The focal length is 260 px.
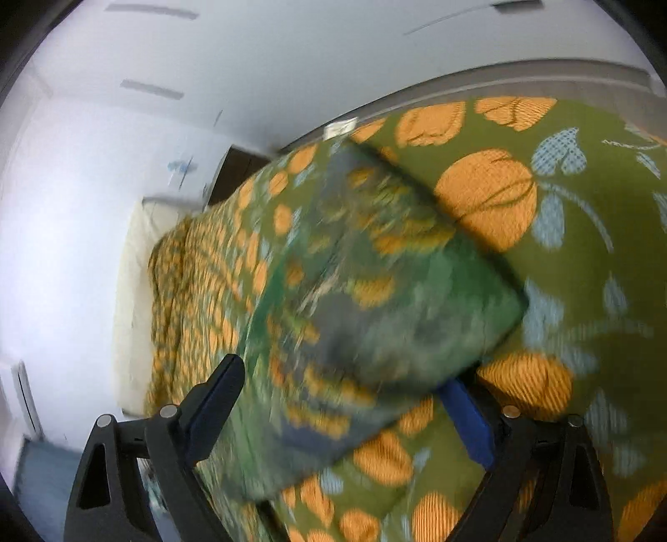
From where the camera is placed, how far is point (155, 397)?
1192 millimetres

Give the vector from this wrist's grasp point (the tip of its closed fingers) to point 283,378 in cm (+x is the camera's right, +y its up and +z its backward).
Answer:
(-3.7, -2.5, -3.3)

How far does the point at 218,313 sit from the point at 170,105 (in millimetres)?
1859

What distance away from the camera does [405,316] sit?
0.324 feet

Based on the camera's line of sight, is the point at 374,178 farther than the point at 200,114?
No

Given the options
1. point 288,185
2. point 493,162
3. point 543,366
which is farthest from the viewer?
point 288,185

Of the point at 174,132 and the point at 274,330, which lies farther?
the point at 174,132

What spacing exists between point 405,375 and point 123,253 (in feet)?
6.613

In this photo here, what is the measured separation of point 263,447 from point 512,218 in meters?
0.228

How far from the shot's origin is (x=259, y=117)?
56.15 inches

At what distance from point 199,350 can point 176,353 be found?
82.6 cm

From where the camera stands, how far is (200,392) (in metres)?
0.076

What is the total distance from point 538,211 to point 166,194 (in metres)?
2.153

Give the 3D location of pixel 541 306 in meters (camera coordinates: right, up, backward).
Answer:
(0.067, -0.007, -0.065)

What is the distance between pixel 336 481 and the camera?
0.419ft

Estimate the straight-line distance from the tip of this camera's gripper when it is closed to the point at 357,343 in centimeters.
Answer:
1.8

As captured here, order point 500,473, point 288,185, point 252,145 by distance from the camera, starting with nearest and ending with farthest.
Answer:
point 500,473 → point 288,185 → point 252,145

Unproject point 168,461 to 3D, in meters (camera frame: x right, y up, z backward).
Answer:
(-0.043, -0.045, -0.044)

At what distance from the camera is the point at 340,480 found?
0.411 ft

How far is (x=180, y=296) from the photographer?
4.044 ft

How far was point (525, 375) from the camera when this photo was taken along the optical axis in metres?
0.067

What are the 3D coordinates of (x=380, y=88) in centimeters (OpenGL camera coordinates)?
(21.0, 95.9, -96.2)

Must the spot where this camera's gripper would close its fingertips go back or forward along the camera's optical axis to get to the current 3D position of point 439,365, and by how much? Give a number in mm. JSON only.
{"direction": "back", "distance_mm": 41}

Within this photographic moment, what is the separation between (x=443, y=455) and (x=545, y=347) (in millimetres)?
60

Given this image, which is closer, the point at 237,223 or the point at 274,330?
the point at 274,330

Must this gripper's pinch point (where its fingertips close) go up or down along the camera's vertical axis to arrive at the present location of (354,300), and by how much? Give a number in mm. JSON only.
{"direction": "up", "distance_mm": 30}

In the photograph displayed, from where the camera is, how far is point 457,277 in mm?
83
